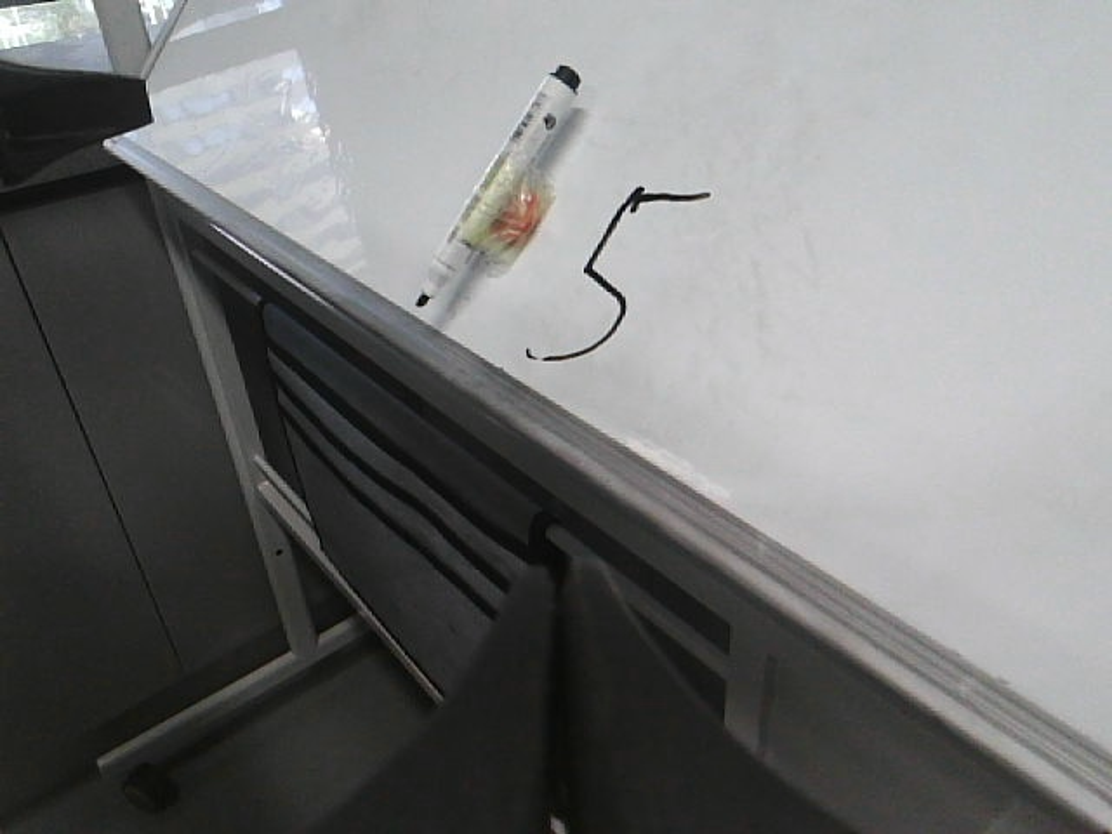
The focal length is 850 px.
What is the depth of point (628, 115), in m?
0.390
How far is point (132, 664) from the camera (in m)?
1.175
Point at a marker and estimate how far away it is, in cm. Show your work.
Location: (546, 113)
Opposite edges: (426, 302), (573, 70)
Apparent size = sqrt((573 - 426)^2 + (302 - 70)^2) = 275 px
True size ≈ 12.8 cm
Depth = focal length * true size / apparent size = 850 * 12.8 / 275 = 39.6 cm
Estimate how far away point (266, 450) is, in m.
1.054
